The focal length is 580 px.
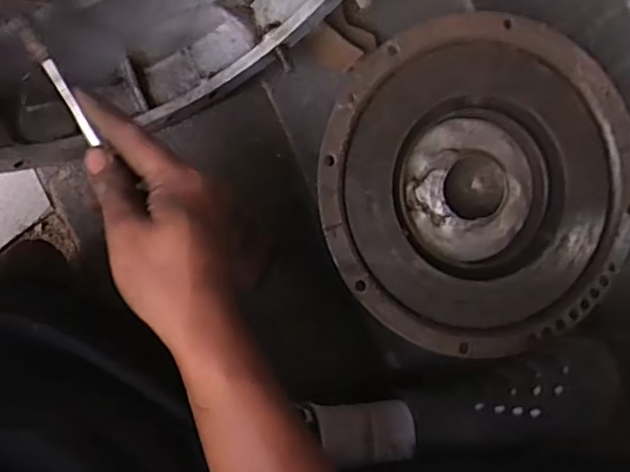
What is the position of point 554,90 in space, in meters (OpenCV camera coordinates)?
(0.185, -0.114, 0.515)

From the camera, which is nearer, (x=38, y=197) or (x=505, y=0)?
(x=38, y=197)

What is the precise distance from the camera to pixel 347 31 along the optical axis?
49.5 centimetres

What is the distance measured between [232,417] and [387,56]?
301 mm

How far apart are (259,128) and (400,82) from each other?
11.7 centimetres

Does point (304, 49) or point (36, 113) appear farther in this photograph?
point (304, 49)

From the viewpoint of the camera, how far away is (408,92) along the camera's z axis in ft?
1.561

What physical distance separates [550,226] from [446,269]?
9.5 centimetres

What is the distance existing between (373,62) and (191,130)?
0.504ft

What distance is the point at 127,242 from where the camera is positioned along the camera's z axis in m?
0.297

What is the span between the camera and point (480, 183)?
0.569 m

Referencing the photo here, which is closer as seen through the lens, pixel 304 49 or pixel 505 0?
pixel 304 49

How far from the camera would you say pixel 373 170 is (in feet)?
1.548

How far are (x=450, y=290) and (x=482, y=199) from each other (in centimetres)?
11.7

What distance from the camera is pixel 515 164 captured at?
0.523 metres

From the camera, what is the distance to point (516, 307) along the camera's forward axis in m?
0.493

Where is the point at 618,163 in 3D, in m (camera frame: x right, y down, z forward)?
(0.236, -0.055, 0.520)

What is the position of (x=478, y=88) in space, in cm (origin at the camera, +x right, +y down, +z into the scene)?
(12.5, -11.6, 50.2)

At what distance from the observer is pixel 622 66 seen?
0.607m

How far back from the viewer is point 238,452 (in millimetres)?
303

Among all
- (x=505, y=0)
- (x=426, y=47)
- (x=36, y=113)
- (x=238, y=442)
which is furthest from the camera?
(x=505, y=0)

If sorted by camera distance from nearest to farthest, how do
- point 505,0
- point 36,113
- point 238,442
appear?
point 238,442
point 36,113
point 505,0

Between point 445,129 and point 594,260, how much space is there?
0.161 metres
